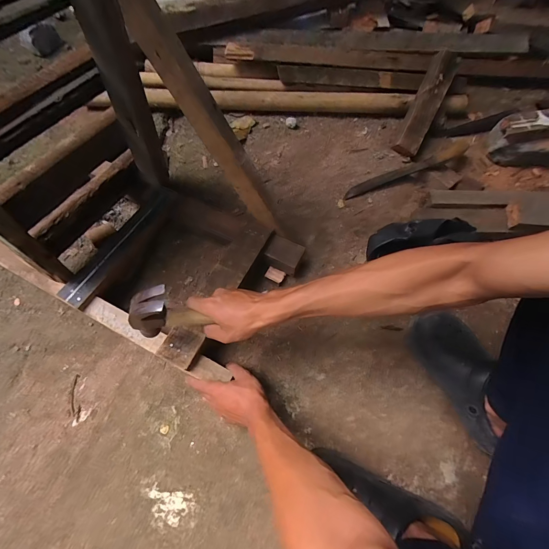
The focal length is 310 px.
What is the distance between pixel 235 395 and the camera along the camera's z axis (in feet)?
1.627

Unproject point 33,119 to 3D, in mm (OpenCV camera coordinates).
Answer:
(-353, -227, 455)

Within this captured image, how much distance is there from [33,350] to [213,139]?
0.524 m

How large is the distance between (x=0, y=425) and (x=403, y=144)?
1.084 meters

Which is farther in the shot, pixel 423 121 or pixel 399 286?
pixel 423 121

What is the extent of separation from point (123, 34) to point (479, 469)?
0.902m

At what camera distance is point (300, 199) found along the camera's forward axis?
0.772m

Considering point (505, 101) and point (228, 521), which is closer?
point (228, 521)

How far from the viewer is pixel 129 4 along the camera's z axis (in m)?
0.407

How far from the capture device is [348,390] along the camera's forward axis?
595 millimetres

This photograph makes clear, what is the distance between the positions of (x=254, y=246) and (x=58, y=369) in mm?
440

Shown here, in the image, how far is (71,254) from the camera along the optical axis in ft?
2.242

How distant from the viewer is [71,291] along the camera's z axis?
0.564 metres

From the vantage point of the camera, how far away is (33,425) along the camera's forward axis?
551 mm

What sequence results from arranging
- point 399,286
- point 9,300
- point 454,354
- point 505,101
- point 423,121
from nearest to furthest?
point 399,286, point 454,354, point 9,300, point 423,121, point 505,101

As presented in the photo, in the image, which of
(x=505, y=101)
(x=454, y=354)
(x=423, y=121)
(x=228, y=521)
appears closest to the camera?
(x=228, y=521)

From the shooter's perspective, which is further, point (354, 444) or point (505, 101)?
point (505, 101)

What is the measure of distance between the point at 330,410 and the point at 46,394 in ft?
1.720

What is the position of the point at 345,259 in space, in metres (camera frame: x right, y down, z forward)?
(0.163, -0.034, 0.709)

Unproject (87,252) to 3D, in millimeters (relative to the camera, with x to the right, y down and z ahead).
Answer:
(-422, -49, 701)

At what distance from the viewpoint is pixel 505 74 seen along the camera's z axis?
102.8cm

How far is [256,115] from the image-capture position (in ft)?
2.856

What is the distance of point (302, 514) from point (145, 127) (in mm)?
629
